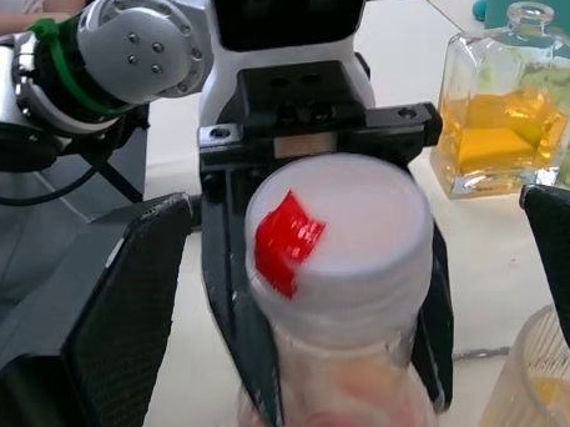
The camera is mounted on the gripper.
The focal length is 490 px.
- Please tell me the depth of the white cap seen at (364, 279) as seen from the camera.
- 3.4in
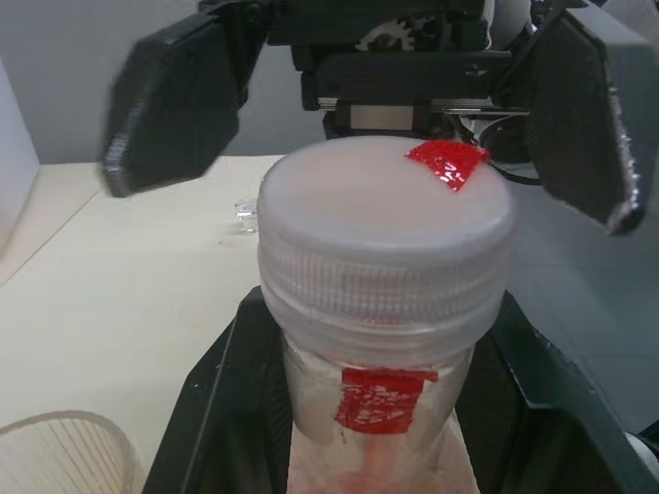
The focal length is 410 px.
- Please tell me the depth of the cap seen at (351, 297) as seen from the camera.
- 2.0in
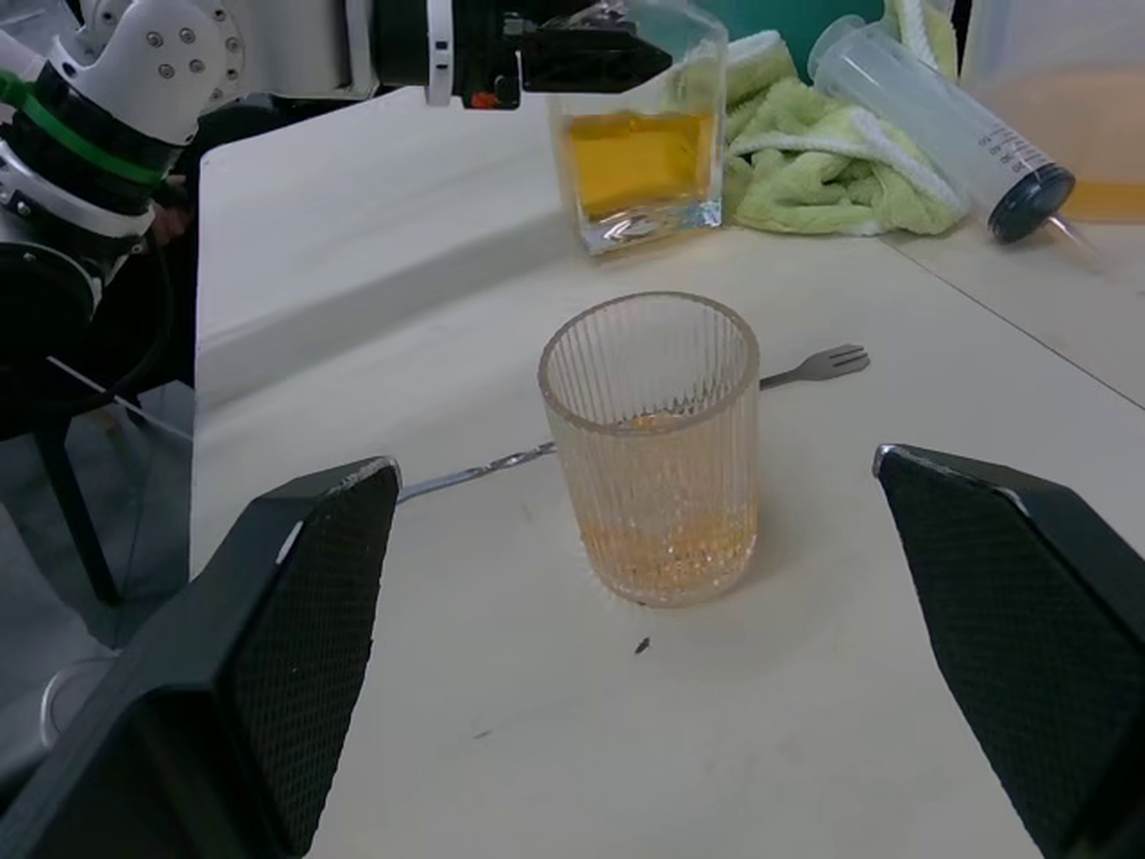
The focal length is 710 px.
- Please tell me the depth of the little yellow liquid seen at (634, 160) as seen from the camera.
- 15.3in
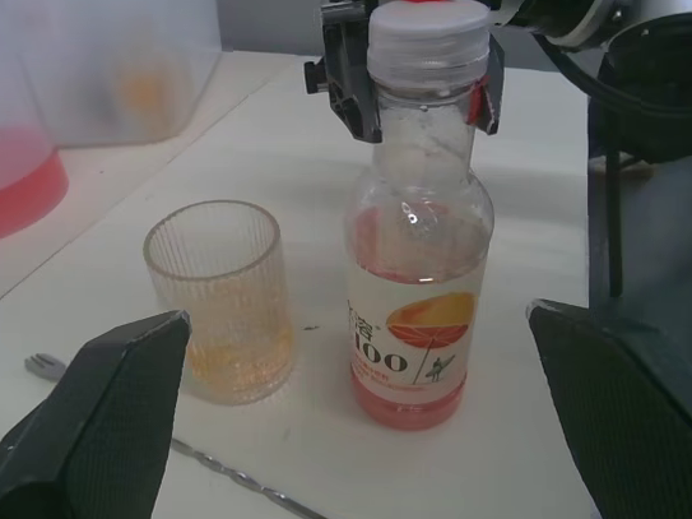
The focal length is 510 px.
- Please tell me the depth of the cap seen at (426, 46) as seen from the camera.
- 6.0in
